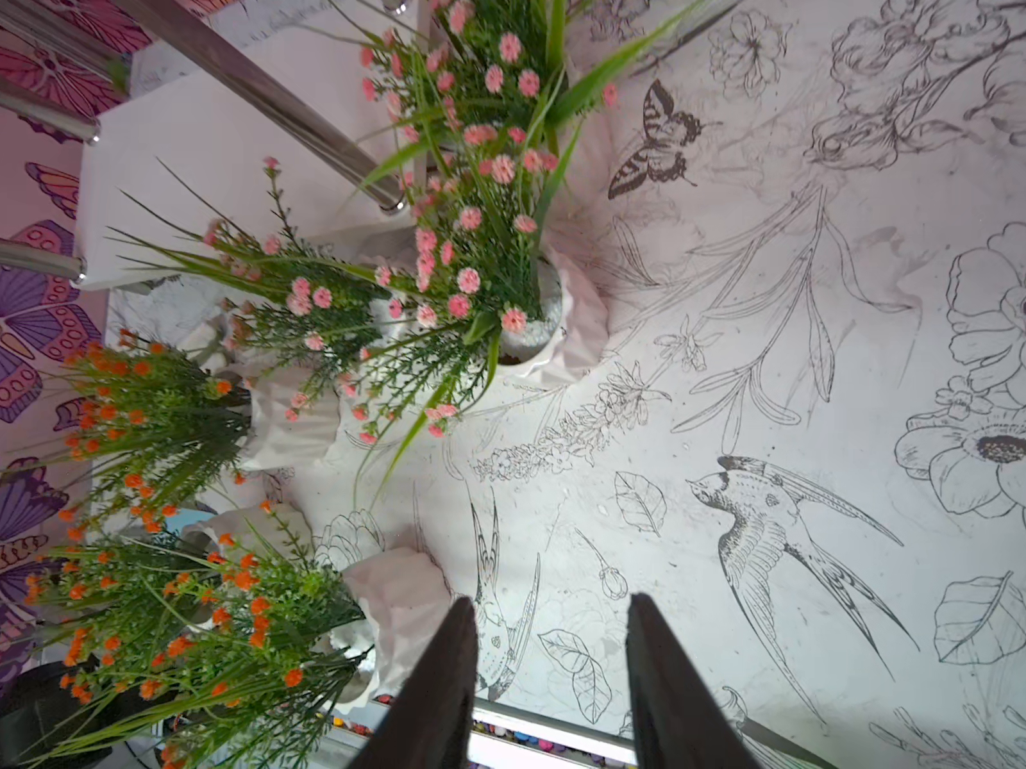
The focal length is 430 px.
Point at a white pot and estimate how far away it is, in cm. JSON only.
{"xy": [285, 444], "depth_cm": 38.2}
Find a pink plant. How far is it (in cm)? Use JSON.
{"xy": [469, 279], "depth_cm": 19.9}
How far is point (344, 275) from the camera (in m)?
0.291
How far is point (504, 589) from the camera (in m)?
0.350
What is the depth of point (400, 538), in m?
0.392
